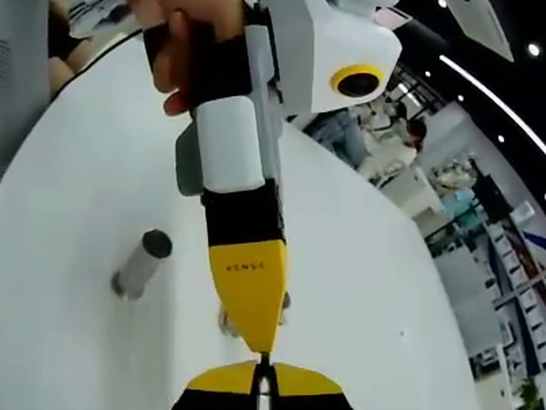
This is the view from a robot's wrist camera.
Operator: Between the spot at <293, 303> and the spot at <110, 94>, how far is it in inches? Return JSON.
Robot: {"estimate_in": 13.3}
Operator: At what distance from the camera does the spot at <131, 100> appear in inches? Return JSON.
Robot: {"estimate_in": 12.6}
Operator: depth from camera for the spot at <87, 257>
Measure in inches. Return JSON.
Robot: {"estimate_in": 6.9}
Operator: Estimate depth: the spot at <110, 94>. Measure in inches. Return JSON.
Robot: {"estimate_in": 11.8}
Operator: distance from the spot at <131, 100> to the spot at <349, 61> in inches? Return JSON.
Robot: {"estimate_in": 11.9}
